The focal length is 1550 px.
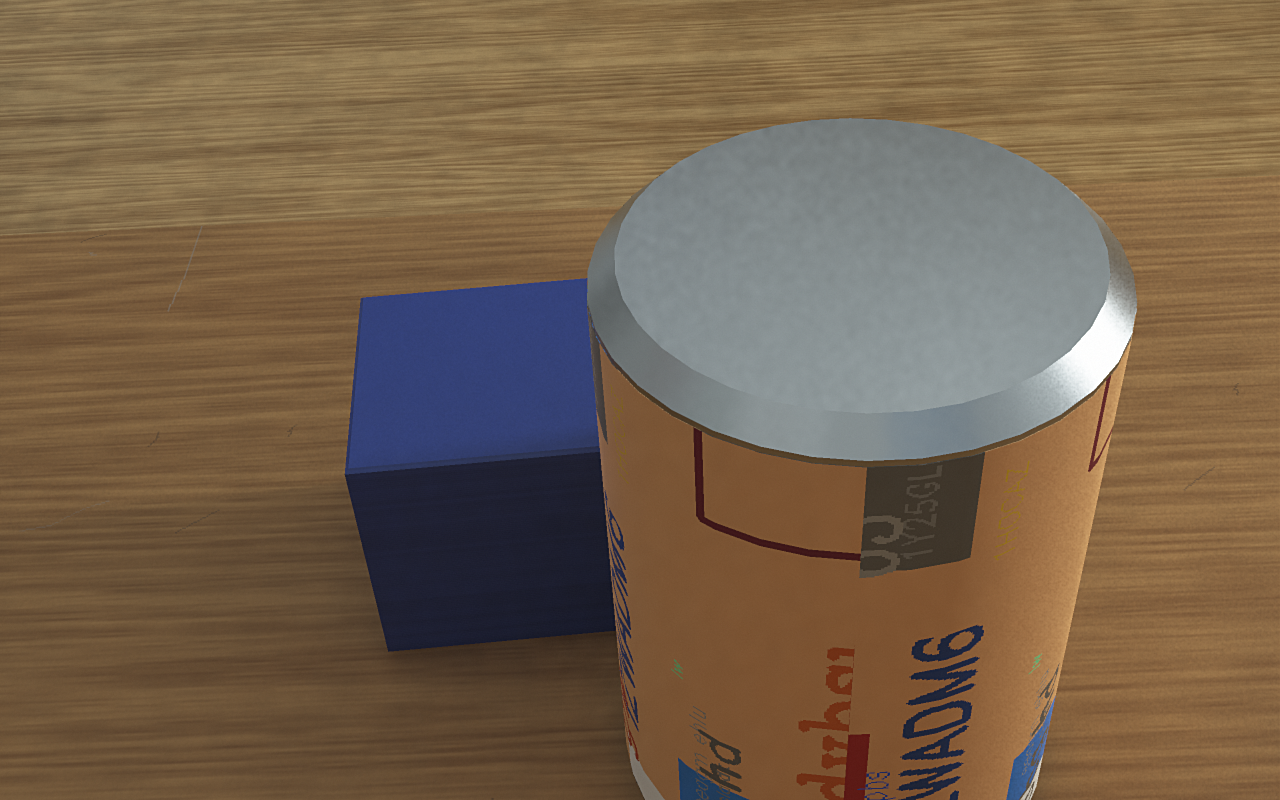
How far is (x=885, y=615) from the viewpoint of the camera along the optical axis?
0.203 m

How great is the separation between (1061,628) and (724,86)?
158.8 centimetres

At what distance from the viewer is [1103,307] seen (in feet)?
0.646

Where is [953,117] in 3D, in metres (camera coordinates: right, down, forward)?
(0.344, -0.310, 1.695)

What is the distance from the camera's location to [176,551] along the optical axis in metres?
0.324

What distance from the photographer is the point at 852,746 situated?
0.222m

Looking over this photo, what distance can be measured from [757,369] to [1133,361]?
0.627 feet

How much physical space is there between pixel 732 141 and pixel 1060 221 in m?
0.050

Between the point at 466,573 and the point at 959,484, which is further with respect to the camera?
the point at 466,573

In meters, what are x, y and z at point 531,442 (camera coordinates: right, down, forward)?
(-0.019, 0.007, 0.271)

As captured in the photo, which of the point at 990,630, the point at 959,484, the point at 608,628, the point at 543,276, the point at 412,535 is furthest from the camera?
the point at 543,276

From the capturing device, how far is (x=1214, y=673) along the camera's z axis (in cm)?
28.8

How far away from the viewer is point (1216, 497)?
1.055ft

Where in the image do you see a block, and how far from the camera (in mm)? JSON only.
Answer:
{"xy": [479, 465], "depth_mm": 269}

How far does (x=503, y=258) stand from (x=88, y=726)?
159mm

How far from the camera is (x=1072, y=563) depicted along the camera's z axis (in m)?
0.218

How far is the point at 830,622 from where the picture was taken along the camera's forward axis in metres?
0.204

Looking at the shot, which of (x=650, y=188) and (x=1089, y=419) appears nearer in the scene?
(x=1089, y=419)
